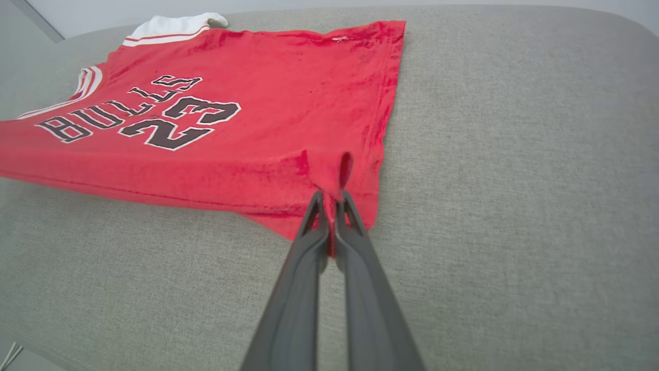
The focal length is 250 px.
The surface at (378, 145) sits 8.4 in from the camera.
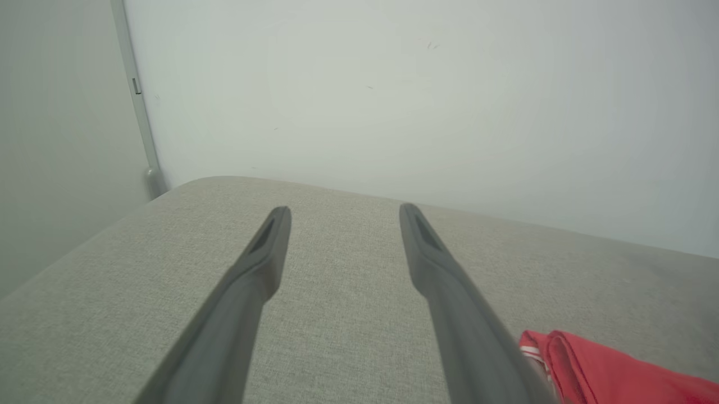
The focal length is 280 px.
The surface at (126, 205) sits 27.1 in from the camera.
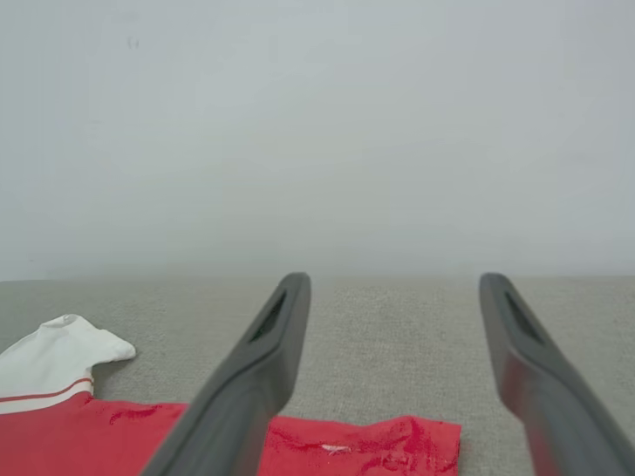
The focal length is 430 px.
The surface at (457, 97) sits 19.7 in from the camera.
